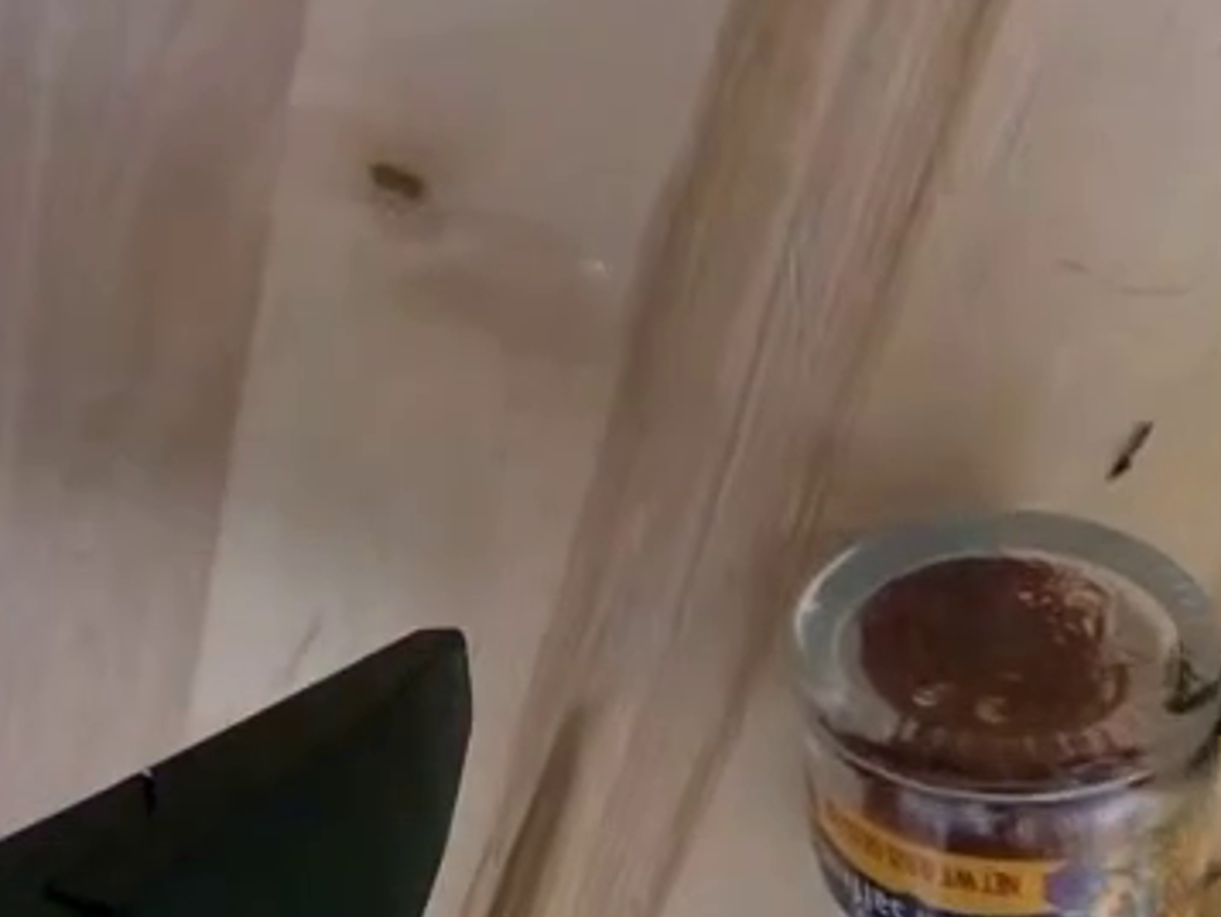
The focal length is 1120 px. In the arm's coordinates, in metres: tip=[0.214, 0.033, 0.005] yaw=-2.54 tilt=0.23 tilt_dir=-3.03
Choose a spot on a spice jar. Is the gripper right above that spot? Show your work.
Spice jar: at (1007, 785)
Spot straight below the gripper: (875, 685)
Offset right in the image ≈ 0.007 m
Offset up in the image ≈ 0.000 m
Image right, in the arm's axes = (cos(yaw), sin(yaw)) = (cos(-2.54), sin(-2.54)) = (-0.824, -0.566)
Image up, in the arm's axes = (-sin(yaw), cos(yaw)) = (0.566, -0.824)
Move = offset right · image right + offset up · image up = 0.007 · (-0.824, -0.566) + 0.000 · (0.566, -0.824) = (-0.006, -0.004) m
Target = tip + move = (0.214, 0.033) + (-0.006, -0.004) = (0.208, 0.029) m
Distance to move = √((-0.006)² + (-0.004)²) = 0.007 m
Lined up (within 0.02 m)? 0.007 < 0.02, so yes
